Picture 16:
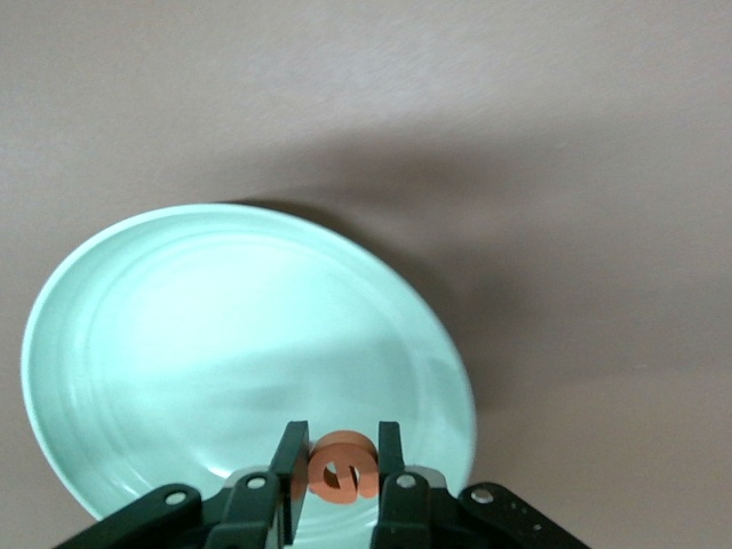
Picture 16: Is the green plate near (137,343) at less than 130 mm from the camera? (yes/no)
No
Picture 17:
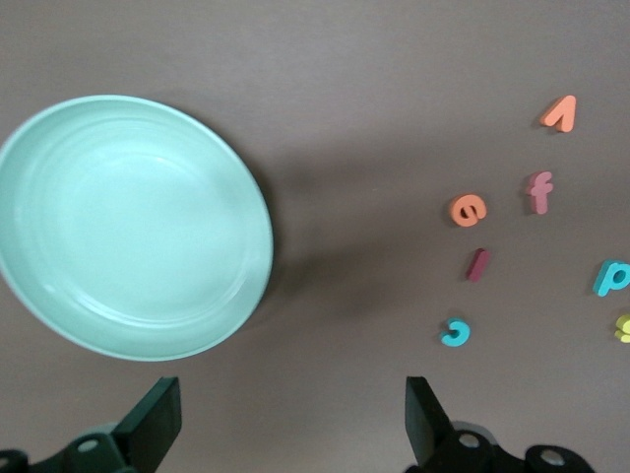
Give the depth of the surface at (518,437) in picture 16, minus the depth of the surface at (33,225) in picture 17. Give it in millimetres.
-61 mm
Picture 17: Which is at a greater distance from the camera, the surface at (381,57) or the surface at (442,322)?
The surface at (442,322)
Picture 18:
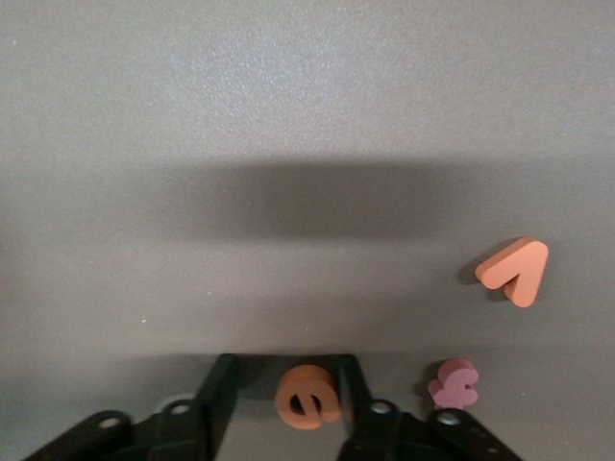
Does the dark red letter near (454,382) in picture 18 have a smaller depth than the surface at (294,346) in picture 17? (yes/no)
Yes
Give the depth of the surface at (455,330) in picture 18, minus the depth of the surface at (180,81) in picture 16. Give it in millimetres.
-23 mm
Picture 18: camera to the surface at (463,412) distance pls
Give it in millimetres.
Approximately 110 mm
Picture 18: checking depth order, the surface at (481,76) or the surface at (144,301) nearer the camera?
The surface at (481,76)
